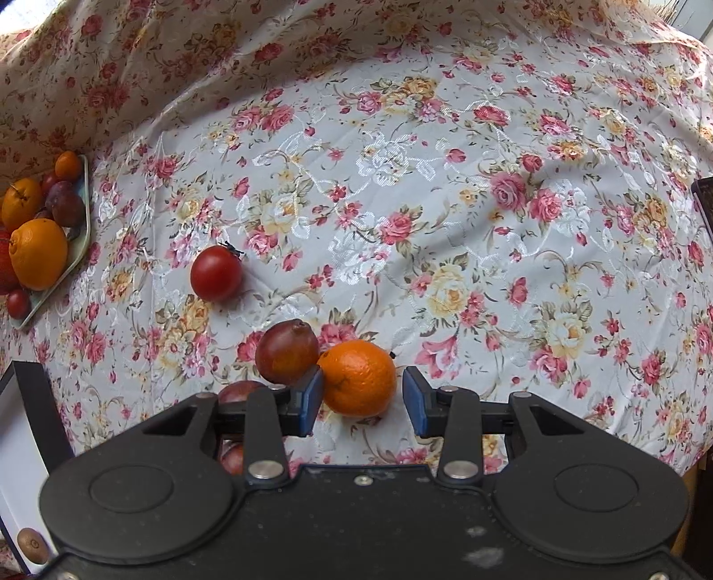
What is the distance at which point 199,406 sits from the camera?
3.05 inches

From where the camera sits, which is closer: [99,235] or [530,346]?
[530,346]

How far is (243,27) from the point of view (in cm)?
19.8

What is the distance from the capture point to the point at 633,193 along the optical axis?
19.1cm

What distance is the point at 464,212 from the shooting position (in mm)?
192

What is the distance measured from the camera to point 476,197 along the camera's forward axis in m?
0.194

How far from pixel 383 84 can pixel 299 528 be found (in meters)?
0.279

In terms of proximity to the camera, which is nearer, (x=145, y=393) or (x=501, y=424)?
(x=501, y=424)

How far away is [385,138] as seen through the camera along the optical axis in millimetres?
217

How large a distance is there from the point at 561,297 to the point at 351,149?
17.2cm

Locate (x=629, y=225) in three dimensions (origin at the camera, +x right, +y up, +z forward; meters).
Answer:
(0.197, 0.050, 0.187)

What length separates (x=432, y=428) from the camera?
3.57 inches

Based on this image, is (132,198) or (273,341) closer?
(273,341)

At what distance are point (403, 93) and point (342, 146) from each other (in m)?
0.070

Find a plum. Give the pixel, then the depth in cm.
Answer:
(287, 351), 15.5 cm

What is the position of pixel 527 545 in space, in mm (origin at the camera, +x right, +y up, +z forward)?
(25, -39, 36)

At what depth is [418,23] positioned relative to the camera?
0.228 m

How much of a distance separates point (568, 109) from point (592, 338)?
191 millimetres
